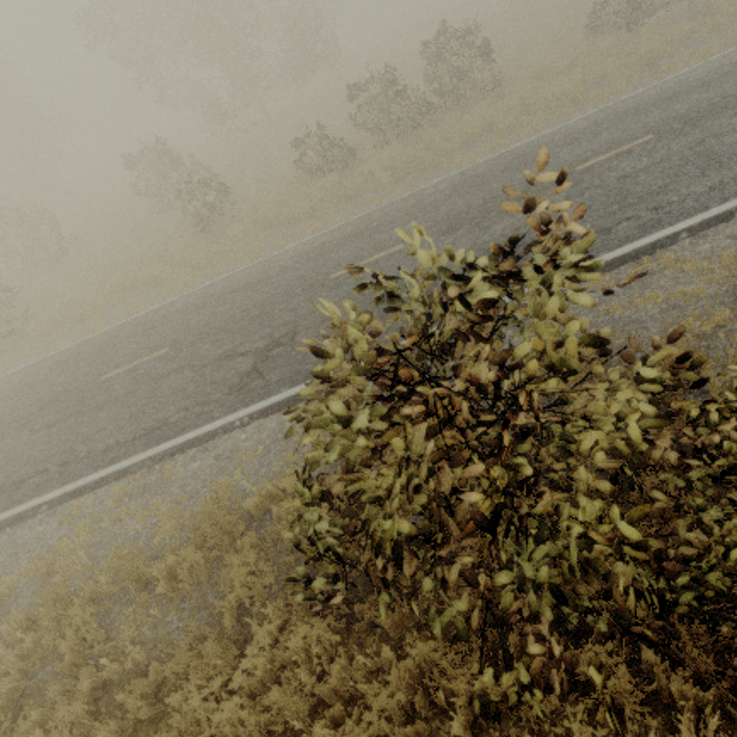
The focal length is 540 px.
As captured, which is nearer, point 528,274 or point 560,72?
point 528,274

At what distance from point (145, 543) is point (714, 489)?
7.15 m

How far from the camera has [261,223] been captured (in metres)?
17.8

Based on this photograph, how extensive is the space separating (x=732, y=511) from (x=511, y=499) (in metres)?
1.80

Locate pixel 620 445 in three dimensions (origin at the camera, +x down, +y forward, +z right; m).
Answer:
(0.47, 3.43, 1.58)

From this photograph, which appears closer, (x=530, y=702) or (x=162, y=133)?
(x=530, y=702)

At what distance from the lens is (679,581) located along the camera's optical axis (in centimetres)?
352

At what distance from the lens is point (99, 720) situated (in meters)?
6.15

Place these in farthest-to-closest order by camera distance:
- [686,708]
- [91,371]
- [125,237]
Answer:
1. [125,237]
2. [91,371]
3. [686,708]

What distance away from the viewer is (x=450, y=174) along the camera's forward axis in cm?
1503

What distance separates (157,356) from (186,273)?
5.79 m

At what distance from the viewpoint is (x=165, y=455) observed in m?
9.38

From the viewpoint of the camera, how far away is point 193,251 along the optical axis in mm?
18292

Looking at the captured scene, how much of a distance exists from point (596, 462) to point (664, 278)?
5866 millimetres

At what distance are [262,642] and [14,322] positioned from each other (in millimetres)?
19453

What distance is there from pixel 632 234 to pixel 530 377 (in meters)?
7.00

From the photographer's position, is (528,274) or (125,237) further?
(125,237)

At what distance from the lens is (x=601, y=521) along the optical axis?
3.56 m

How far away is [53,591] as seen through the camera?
7150mm

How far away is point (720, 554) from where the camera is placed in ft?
11.1

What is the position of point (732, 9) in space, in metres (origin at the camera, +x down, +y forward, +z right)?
(-11.24, 16.67, 11.36)

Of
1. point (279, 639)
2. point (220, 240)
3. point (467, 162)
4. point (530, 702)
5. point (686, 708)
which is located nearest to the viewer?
point (686, 708)
